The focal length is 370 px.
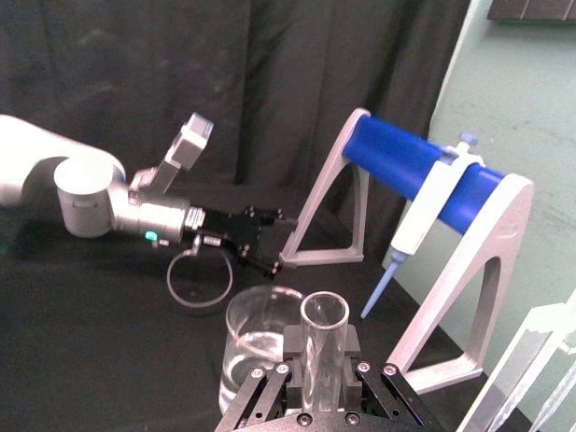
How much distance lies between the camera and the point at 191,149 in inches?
14.38

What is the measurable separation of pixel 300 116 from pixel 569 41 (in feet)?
1.786

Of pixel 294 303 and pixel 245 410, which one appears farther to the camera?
pixel 294 303

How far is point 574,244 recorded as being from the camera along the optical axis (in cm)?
65.6

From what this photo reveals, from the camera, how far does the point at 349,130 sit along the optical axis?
56.3 cm

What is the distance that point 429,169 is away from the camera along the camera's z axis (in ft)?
1.376

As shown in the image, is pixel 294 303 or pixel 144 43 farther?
pixel 144 43

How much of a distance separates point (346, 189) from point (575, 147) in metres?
0.523

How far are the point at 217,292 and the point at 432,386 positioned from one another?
308 millimetres

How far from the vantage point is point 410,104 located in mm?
927

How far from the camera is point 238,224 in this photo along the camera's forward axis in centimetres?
48.1

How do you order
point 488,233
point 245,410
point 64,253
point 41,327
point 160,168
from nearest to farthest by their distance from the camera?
point 245,410 → point 488,233 → point 160,168 → point 41,327 → point 64,253

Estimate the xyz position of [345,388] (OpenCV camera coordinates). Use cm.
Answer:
(2.1, 6.4, 13.5)

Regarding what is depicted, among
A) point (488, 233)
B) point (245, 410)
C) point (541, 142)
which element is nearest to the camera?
point (245, 410)

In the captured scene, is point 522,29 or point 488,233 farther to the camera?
point 522,29

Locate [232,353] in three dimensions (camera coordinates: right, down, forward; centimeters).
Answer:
(-4.7, 11.9, 31.7)

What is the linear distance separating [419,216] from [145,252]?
16.67 inches

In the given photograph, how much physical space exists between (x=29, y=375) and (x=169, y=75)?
60.3 centimetres

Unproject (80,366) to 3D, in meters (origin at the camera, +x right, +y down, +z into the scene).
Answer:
(-0.220, 0.160, 0.388)

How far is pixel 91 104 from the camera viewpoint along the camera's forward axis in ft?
2.483

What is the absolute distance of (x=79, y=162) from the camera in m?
0.431

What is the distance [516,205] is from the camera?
33.7 centimetres

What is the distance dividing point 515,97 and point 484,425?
0.664 metres
